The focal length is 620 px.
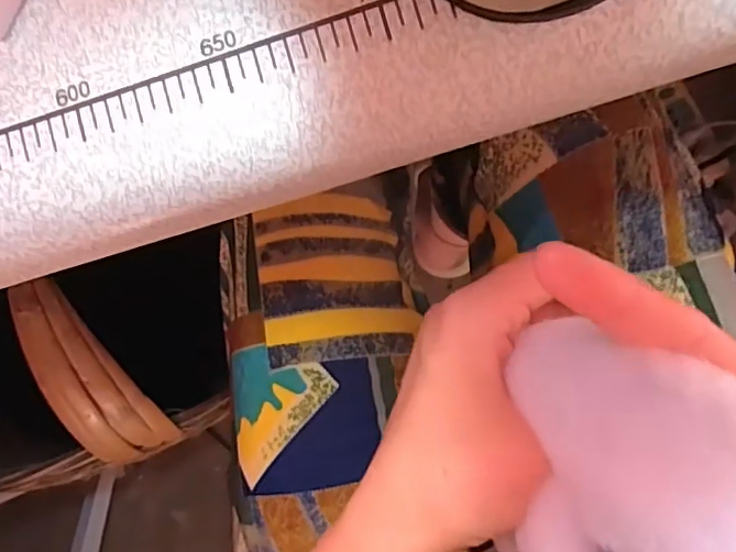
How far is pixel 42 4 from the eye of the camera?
194mm

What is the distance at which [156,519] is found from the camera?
0.932 meters

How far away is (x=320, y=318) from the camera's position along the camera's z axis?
34.8 cm

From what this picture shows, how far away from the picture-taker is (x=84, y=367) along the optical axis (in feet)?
1.741

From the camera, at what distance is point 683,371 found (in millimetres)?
163

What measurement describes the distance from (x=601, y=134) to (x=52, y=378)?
470 millimetres

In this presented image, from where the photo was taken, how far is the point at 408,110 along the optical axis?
0.629 ft

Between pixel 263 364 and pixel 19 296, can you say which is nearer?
pixel 263 364

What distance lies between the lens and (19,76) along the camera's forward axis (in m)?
0.194

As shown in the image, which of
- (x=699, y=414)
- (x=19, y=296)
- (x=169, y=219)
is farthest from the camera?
(x=19, y=296)

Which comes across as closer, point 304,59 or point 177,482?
point 304,59

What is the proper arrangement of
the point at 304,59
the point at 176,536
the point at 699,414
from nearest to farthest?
the point at 699,414, the point at 304,59, the point at 176,536

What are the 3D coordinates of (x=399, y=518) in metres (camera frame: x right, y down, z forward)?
(0.009, 0.076, 0.198)

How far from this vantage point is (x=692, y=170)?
14.02 inches

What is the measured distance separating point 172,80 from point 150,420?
0.486 m

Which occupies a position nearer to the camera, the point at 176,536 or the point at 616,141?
the point at 616,141

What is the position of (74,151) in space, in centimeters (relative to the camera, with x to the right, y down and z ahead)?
(-9.5, -4.0, 19.2)

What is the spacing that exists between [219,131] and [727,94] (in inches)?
33.33

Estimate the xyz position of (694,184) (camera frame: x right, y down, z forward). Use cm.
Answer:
(17.8, -5.1, 35.4)

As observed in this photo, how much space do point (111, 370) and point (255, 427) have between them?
0.251 metres

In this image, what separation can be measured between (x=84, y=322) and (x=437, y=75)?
17.28 inches

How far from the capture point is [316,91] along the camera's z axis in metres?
0.188

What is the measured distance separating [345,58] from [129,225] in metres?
0.092
